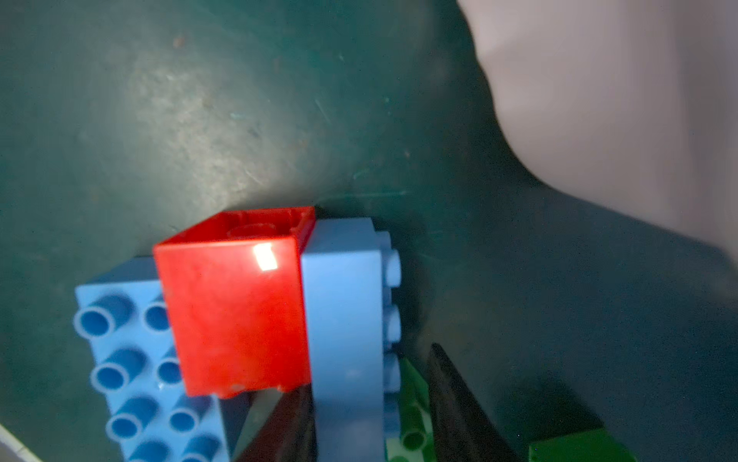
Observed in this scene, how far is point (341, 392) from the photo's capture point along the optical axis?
6.6 cm

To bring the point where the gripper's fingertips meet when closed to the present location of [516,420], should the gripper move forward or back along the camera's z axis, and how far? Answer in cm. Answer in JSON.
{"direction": "forward", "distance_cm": 2.3}

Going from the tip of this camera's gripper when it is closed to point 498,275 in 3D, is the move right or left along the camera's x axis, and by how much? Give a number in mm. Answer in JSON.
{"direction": "right", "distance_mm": 51}

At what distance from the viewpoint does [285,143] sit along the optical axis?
0.277 feet

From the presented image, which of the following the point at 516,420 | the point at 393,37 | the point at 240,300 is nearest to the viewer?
the point at 240,300

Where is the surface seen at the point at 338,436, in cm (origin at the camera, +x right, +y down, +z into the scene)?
(-0.9, 5.6, 6.9)

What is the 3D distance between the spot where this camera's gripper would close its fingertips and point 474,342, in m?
0.046

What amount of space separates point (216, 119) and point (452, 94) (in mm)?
76

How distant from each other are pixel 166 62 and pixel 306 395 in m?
0.098

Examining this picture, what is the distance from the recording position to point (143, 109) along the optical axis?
7.9 cm

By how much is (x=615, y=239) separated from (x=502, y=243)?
47 mm

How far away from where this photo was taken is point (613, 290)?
0.107 m

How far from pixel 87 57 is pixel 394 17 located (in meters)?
0.091

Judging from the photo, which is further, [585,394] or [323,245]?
[585,394]

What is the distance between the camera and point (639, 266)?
0.105m

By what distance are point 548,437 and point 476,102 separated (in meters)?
0.146

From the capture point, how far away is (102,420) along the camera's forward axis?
10.1 cm

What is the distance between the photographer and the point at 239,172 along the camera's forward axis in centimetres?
8.5

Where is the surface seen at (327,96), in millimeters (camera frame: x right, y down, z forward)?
(-14, -35, 83)

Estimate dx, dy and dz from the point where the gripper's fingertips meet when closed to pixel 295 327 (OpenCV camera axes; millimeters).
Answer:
(-17, -24, -32)

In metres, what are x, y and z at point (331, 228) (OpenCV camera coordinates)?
(-0.012, 0.005, 0.077)

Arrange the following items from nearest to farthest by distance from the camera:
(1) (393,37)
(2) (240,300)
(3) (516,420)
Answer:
(2) (240,300), (1) (393,37), (3) (516,420)

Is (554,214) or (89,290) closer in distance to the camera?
(89,290)

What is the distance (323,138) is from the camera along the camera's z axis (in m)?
0.085

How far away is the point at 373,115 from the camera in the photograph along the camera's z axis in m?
0.085

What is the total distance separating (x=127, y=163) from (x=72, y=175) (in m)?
0.017

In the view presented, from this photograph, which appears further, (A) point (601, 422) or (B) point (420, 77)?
(A) point (601, 422)
